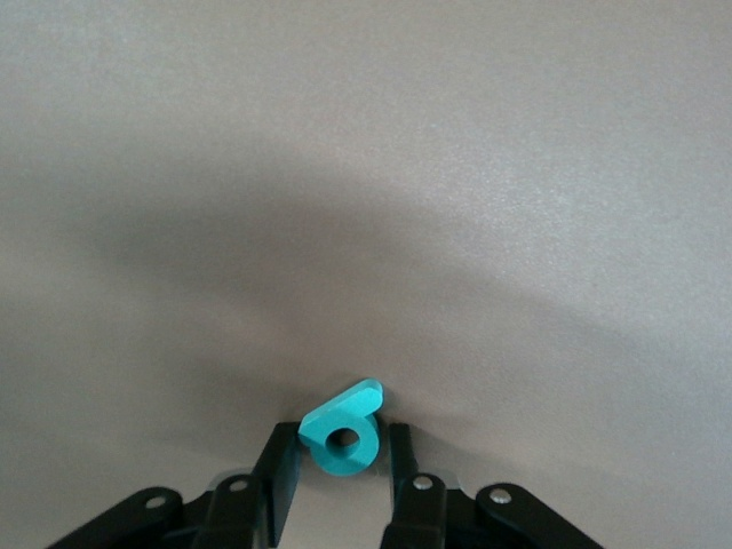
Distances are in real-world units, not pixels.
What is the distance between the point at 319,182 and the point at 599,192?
8.8cm

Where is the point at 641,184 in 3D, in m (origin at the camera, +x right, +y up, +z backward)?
(0.085, 0.030, -0.138)

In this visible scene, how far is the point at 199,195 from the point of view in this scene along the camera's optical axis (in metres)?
0.142

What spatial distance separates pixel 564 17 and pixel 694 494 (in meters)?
0.164

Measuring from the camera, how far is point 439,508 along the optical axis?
0.105m

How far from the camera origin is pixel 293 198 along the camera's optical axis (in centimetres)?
14.1

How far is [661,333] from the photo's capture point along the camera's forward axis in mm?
145

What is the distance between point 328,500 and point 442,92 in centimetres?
14.3

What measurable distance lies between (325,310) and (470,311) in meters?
0.048

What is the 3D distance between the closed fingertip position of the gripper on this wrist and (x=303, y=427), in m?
0.028

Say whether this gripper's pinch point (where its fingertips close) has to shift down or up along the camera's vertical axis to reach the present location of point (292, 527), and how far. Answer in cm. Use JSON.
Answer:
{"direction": "down", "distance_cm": 2.8}

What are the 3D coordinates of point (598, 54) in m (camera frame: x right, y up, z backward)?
(0.069, 0.068, -0.132)

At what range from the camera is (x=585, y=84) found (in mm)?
133

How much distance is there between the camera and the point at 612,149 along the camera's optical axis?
0.136 meters

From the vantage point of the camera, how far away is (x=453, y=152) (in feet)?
0.452

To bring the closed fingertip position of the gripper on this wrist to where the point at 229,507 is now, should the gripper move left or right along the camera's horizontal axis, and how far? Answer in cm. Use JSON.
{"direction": "left", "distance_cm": 2.3}

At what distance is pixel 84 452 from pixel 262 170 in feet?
0.390

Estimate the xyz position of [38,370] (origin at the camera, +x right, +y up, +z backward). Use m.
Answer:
(-0.115, -0.031, -0.152)

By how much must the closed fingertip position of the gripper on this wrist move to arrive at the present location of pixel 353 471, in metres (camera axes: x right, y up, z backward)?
(0.005, 0.000, 0.021)

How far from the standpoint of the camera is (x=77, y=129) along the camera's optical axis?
139 mm

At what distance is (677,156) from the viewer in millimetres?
136

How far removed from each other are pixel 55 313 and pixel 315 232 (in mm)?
93
